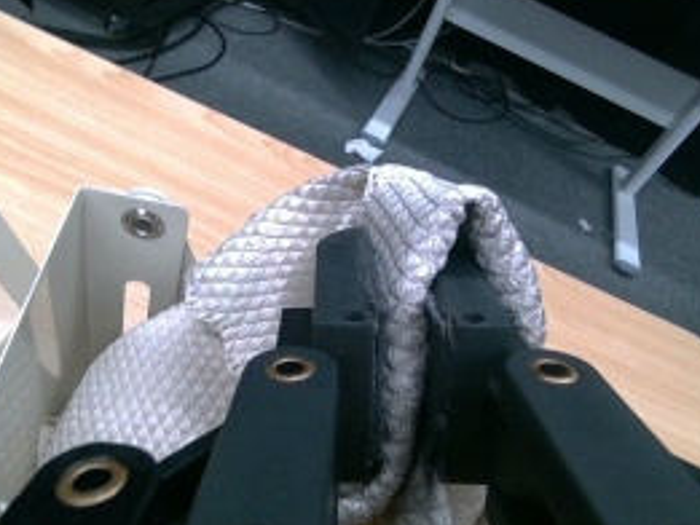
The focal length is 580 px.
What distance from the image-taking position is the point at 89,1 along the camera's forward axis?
140.1 centimetres

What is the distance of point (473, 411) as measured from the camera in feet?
0.27

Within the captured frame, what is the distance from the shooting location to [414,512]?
8.9cm

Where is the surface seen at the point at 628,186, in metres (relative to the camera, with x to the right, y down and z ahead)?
(0.781, -0.214, 1.640)

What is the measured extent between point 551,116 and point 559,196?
1.375ft

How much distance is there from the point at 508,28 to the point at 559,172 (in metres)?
0.44

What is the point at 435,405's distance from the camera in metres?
0.09

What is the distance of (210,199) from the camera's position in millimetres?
350

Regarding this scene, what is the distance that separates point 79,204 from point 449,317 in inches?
3.40

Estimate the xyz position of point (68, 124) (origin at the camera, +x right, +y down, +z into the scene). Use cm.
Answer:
(-17.3, -8.5, 35.3)

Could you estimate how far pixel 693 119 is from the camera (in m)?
1.49

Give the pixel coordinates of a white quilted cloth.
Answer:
(242,301)

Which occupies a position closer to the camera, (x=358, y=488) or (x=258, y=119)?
(x=358, y=488)

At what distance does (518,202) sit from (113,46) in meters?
1.11

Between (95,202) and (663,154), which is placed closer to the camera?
(95,202)

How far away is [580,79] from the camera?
1549 mm

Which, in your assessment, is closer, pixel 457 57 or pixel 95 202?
pixel 95 202

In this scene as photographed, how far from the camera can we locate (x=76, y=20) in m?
1.44
